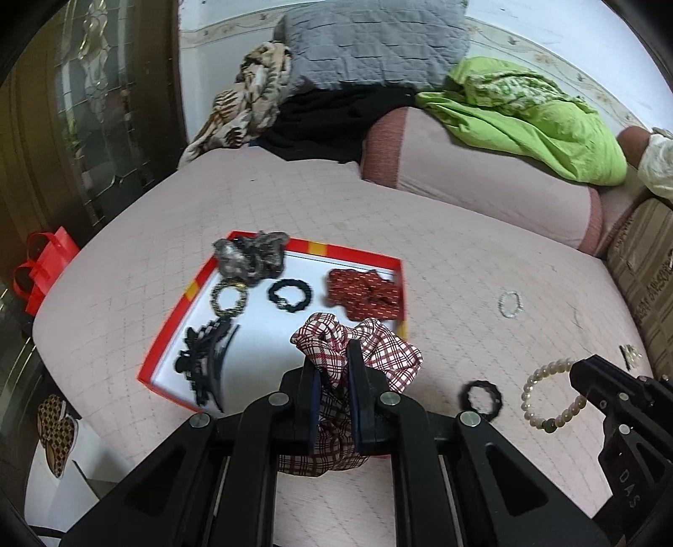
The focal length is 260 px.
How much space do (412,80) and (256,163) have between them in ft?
1.685

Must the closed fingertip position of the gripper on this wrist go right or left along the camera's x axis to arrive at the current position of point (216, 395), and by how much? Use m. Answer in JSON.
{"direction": "left", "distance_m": 0.115}

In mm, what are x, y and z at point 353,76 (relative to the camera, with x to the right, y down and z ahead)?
(54, -599, 580)

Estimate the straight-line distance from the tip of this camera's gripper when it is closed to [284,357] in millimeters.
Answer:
154

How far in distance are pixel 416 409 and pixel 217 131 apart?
0.896 m

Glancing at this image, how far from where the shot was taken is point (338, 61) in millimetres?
552

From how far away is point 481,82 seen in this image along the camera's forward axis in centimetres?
42.3

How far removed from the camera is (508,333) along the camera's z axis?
31.9 centimetres

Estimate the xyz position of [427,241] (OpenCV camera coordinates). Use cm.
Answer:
(17.2, -7.4, 45.4)

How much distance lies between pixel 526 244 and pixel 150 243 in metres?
0.819

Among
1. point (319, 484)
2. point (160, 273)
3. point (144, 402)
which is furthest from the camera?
point (160, 273)

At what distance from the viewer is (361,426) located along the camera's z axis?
0.230ft

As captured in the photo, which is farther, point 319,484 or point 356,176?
point 356,176

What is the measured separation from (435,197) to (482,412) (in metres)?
0.544

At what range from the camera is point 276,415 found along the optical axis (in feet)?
0.236

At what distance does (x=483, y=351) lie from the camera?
0.972 feet

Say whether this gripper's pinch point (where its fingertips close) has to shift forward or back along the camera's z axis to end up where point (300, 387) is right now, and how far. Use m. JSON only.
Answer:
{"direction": "back", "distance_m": 0.044}

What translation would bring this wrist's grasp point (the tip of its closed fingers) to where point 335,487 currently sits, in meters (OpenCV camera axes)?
(0.000, 0.151, 0.049)

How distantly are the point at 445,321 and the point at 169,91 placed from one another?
4.207 feet

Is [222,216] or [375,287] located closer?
[375,287]

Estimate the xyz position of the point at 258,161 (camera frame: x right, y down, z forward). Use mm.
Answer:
(-213, -331, 640)

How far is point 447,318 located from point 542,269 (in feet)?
1.058

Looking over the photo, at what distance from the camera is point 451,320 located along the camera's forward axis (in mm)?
330

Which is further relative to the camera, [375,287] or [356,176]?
[356,176]

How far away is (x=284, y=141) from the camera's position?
26.66 inches

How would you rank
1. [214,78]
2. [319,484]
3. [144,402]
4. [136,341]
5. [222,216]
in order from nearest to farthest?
[319,484], [144,402], [136,341], [222,216], [214,78]

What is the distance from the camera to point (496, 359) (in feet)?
0.938
